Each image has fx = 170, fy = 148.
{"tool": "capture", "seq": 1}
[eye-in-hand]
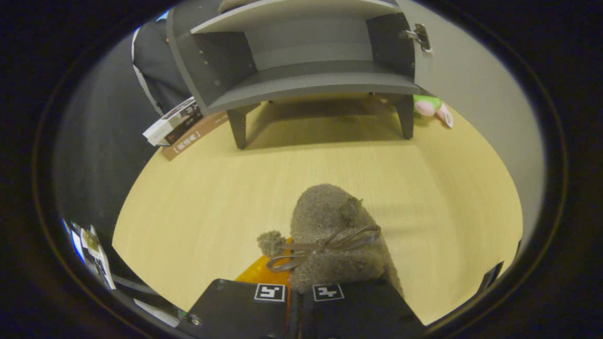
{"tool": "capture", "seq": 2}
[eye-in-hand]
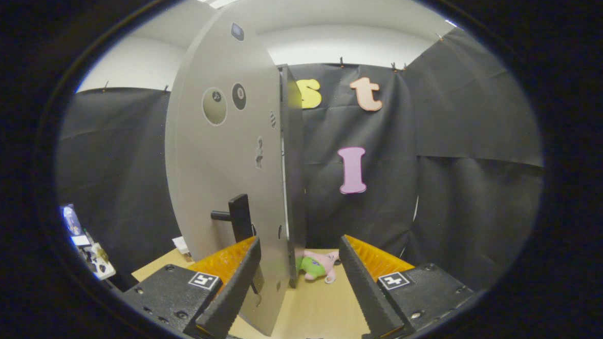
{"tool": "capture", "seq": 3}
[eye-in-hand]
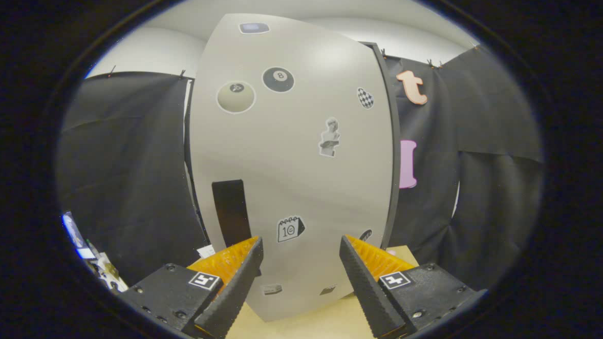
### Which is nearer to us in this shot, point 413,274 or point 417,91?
Point 413,274.

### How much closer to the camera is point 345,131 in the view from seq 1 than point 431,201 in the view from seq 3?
17.0 inches.

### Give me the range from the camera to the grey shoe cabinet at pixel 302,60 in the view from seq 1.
14.2 inches.

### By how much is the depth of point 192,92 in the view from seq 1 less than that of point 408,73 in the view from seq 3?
19.4 inches.

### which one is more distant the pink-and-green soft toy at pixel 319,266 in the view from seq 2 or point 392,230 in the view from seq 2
Point 392,230 in the view from seq 2.

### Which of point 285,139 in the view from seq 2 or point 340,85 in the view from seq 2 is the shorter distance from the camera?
Point 285,139 in the view from seq 2.

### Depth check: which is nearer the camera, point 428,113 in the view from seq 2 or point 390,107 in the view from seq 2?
Point 428,113 in the view from seq 2.

